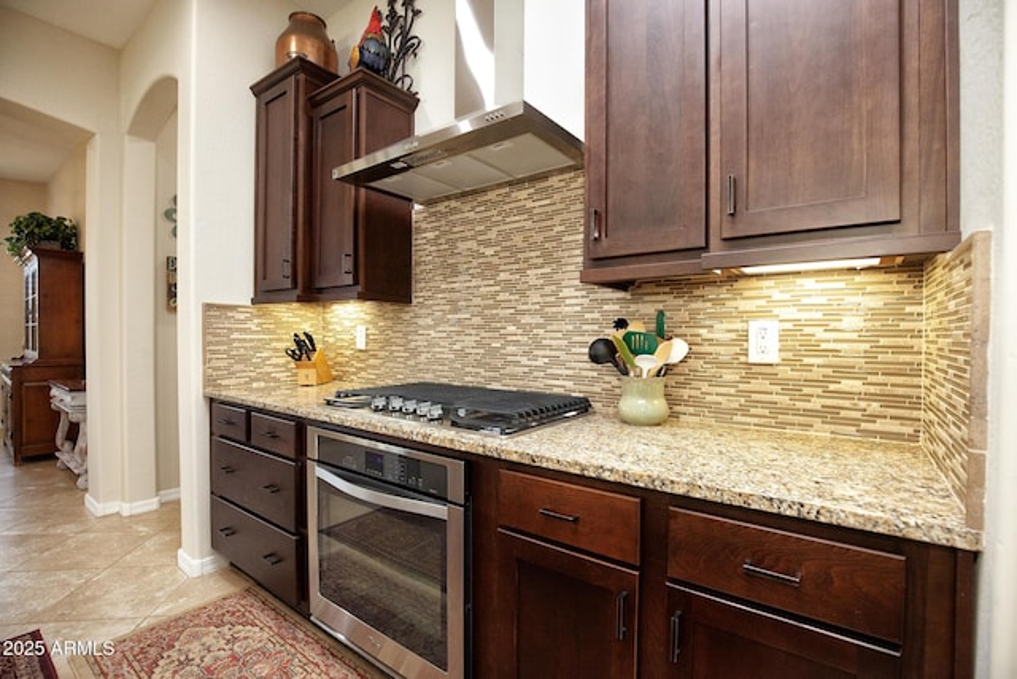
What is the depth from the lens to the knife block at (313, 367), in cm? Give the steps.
Edges: (296, 379), (330, 367)
Real size across the line of sight ≈ 20.1 cm
Size in pixels = √((330 - 296)² + (379 - 367)²) = 36 px
Focal length ≈ 460 px
Depth = focal length · real size / size in pixels = 460 · 20.1 / 36 = 256.8 cm
